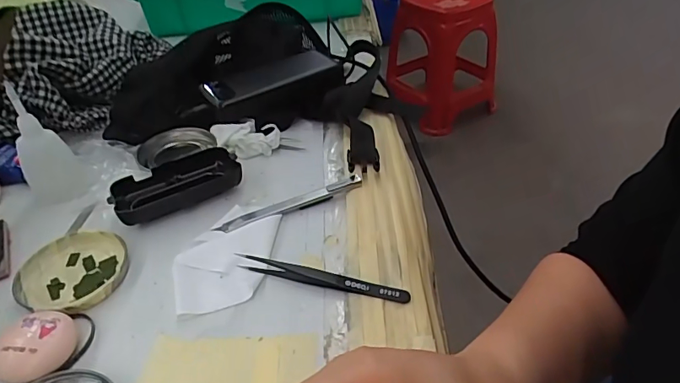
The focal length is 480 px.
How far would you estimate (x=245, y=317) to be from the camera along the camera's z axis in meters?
0.331

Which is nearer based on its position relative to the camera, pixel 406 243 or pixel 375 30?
pixel 406 243

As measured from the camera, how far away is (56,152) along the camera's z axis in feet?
1.394

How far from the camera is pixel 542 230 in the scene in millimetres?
1544

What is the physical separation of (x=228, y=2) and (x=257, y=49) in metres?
0.214

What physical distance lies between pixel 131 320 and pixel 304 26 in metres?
0.430

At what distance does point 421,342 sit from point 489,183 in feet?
4.474

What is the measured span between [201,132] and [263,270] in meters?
0.213

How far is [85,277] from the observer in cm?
36.6

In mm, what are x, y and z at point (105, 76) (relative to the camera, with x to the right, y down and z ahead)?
(-270, -133, 552)

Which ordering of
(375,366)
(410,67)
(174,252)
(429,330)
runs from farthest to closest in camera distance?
(410,67)
(174,252)
(429,330)
(375,366)

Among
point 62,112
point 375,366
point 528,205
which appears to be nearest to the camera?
point 375,366

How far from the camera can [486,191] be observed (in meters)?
1.560

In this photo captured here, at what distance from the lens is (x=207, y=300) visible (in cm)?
34.2

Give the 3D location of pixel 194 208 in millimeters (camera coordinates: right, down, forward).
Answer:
(-127, 15, 417)

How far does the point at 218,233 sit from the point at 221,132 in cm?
14.2

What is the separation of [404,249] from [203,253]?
15.8 cm

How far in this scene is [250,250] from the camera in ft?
1.227

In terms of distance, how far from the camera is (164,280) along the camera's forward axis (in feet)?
1.182

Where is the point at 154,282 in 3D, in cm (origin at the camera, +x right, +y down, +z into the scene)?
(-14.0, 6.9, 36.1)

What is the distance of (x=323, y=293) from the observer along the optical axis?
1.137 ft

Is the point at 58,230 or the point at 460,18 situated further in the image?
the point at 460,18

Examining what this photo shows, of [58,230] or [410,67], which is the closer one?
[58,230]
